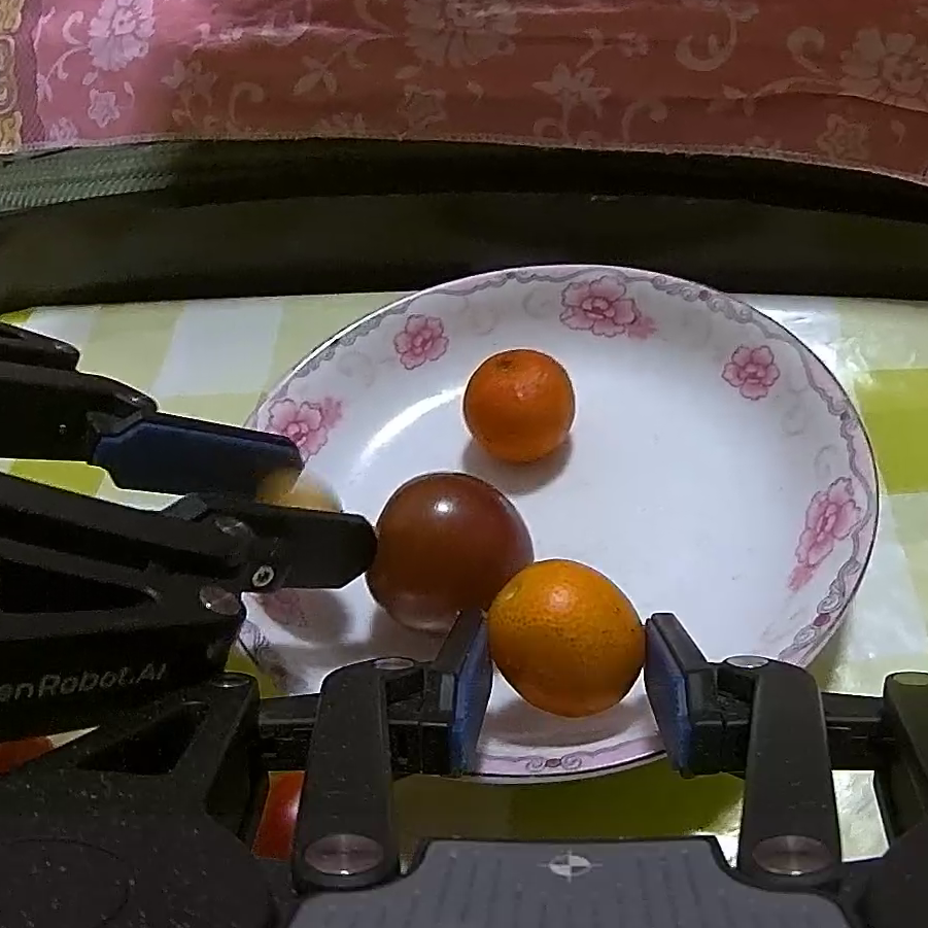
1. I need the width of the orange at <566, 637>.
About 31 millimetres.
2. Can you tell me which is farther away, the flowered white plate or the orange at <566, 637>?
The flowered white plate.
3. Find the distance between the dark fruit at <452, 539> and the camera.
About 175 millimetres.
